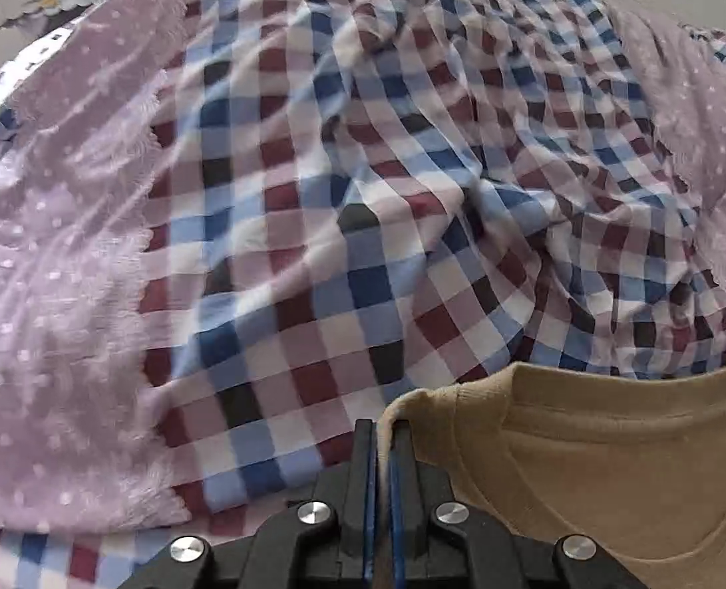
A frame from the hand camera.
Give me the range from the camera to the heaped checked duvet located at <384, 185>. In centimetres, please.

27

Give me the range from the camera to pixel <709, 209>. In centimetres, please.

35

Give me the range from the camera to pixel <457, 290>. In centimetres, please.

27

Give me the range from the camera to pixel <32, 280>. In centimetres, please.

24

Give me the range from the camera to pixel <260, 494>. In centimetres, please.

22

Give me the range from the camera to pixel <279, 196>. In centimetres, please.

26

